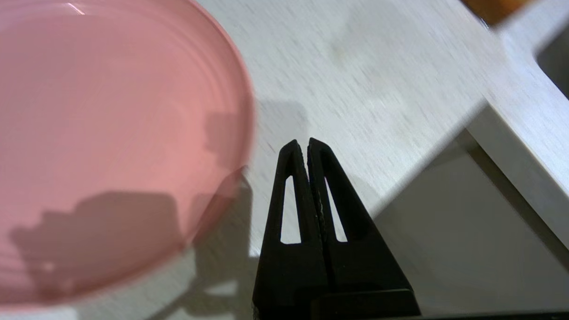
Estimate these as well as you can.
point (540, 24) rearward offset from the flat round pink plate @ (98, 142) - 161 millimeters
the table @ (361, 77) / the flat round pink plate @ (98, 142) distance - 198 millimeters
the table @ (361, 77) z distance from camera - 255 millimeters
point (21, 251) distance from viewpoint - 154 millimeters
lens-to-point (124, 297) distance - 166 millimeters
